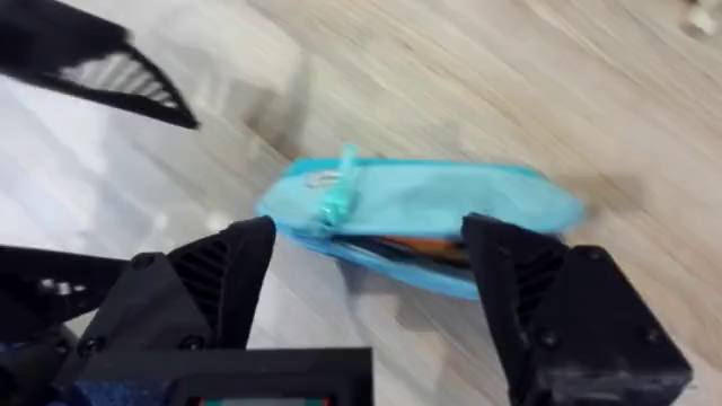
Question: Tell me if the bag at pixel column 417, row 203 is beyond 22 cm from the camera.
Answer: yes

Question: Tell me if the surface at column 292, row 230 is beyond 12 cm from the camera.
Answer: yes

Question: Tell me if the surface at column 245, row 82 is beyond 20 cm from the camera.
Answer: yes

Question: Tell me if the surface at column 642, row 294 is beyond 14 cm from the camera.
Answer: yes

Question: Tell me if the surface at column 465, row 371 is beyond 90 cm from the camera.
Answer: no

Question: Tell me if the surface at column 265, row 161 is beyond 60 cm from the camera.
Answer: no

